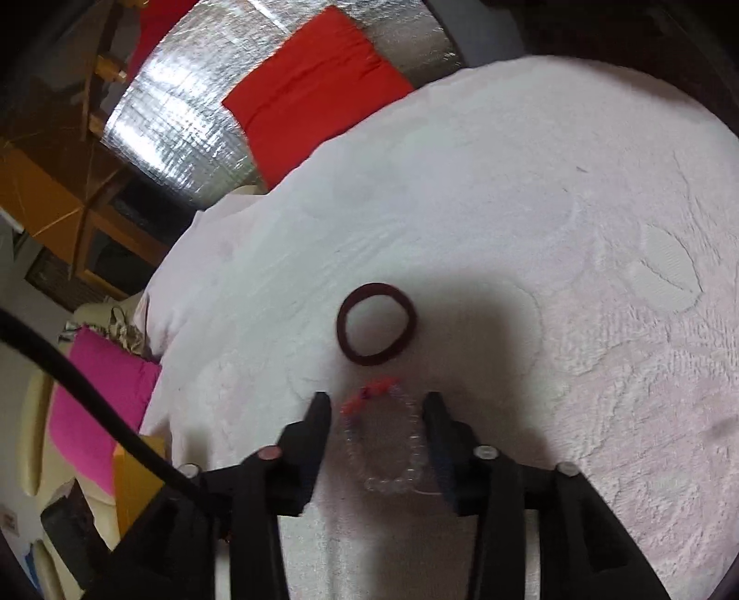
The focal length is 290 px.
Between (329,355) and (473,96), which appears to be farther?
(473,96)

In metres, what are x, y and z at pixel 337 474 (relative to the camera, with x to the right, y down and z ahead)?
(-0.020, 0.081, 0.140)

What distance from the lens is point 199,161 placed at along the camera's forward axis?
68.0 centimetres

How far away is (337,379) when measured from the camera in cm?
16.7

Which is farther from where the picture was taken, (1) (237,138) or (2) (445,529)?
(1) (237,138)

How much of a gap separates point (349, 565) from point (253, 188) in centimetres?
68.6

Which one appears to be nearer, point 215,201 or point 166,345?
point 166,345

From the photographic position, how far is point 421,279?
164 mm

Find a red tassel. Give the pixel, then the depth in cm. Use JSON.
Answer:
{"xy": [393, 443], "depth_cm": 13.1}

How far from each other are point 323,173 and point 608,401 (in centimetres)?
38.8

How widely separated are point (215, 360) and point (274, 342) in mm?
118

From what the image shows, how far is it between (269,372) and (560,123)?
0.32 metres

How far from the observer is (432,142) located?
0.23 meters

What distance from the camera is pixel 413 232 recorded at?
7.30 inches

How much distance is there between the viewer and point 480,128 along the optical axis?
20.1 cm

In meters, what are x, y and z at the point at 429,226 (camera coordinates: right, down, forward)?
(0.037, -0.066, 0.180)

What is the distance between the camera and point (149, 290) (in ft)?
1.78

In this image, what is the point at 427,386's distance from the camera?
135 millimetres
